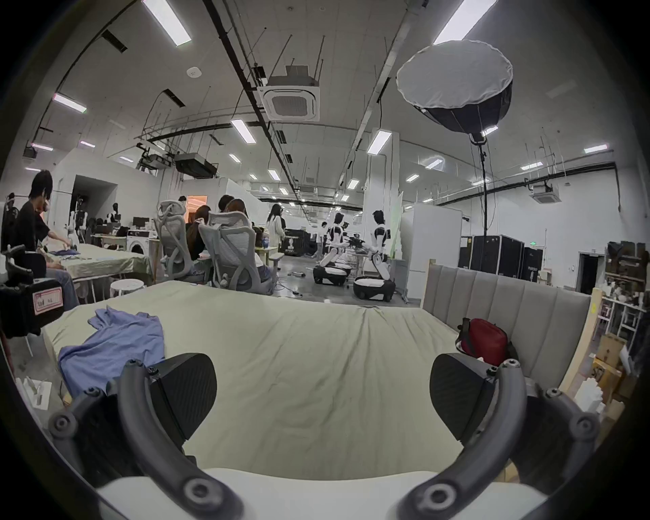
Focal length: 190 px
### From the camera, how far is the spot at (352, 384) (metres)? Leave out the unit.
0.49

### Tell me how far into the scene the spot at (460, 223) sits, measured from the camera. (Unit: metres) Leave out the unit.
2.93

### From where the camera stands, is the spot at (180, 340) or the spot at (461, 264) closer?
spot at (180, 340)

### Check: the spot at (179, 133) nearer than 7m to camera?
Yep

